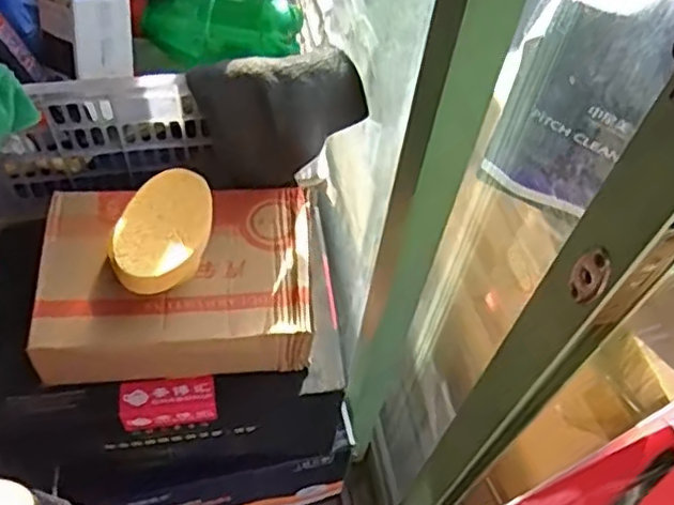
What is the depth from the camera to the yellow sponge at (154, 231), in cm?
75.5
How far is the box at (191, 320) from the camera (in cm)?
79.2
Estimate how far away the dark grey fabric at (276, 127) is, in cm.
80.3
